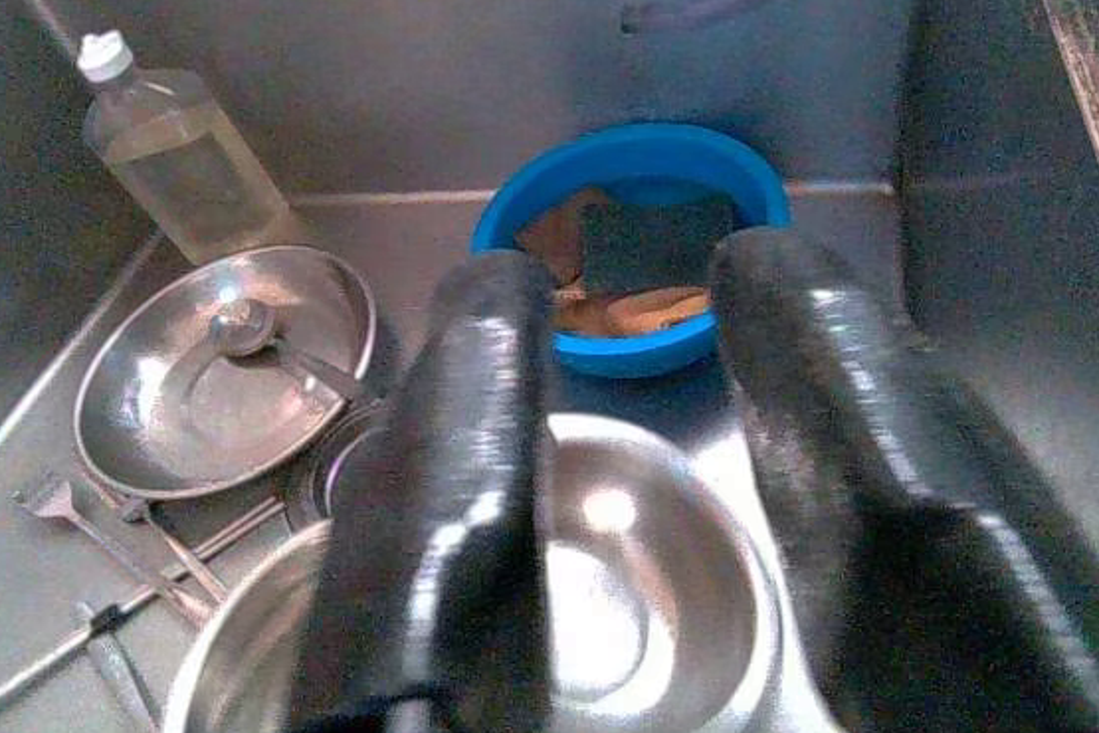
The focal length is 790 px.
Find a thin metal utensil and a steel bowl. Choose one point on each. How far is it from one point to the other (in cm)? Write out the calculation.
Thin metal utensil: at (50, 498), depth ≈ 43.3 cm
Steel bowl: at (169, 432), depth ≈ 45.3 cm
Difference in the image plane ≈ 6.6 cm
Depth difference = 45.3 - 43.3 = 2.0 cm
Distance = √(difference in the image plane² + depth difference²) = √(6.6² + 2.0²) = 6.9 cm
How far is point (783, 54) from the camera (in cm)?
37.5
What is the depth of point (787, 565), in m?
0.075
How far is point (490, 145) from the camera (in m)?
0.464
